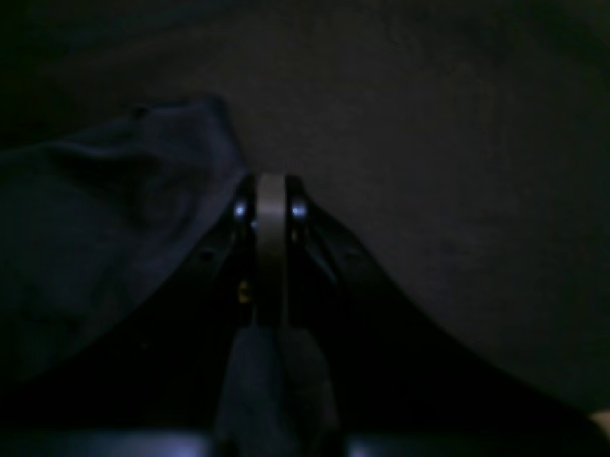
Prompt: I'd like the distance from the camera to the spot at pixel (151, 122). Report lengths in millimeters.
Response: 171 mm

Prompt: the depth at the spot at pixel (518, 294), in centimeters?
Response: 22.0 cm

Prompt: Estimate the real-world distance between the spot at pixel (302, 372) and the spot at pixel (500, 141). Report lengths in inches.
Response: 6.7 in

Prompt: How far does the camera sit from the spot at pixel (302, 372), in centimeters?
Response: 19.7 cm

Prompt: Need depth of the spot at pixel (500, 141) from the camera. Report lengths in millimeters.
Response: 204 mm

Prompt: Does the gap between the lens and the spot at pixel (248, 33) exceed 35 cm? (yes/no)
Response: no

